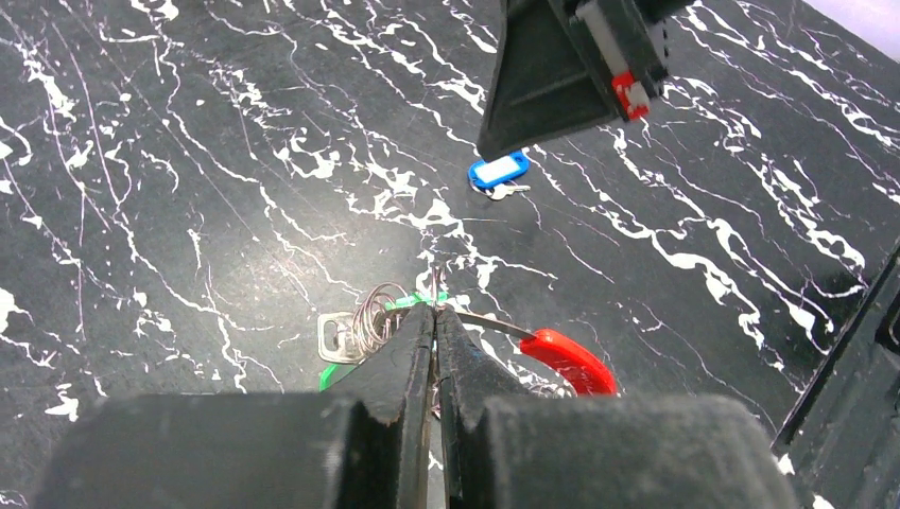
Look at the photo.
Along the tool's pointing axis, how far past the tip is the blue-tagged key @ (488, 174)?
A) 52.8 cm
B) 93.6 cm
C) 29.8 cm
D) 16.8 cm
D
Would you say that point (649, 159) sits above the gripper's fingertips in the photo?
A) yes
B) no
A
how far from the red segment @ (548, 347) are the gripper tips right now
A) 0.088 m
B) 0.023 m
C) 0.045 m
C
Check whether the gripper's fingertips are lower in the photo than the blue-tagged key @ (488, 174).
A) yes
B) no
A
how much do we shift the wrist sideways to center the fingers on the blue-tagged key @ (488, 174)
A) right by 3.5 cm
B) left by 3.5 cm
A
